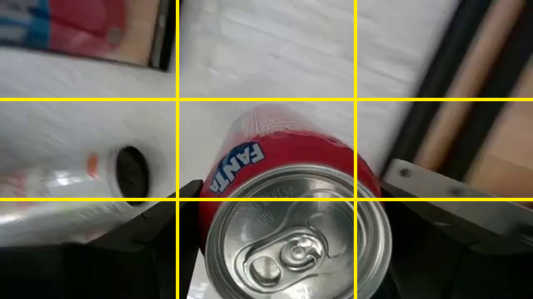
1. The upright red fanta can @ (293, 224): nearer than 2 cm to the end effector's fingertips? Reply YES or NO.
NO
